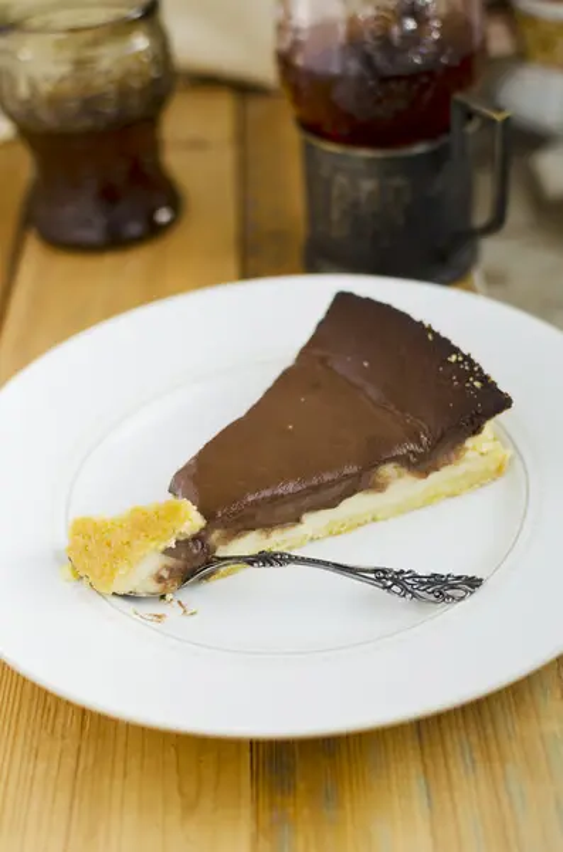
Query: the depth at the chocolate ganache topping near (341, 421) in centimetres? Just the number.
Result: 60.0
Query: The ornate silver fork near (362, 575) — depth in centimetres? Just the number.
Result: 55.4
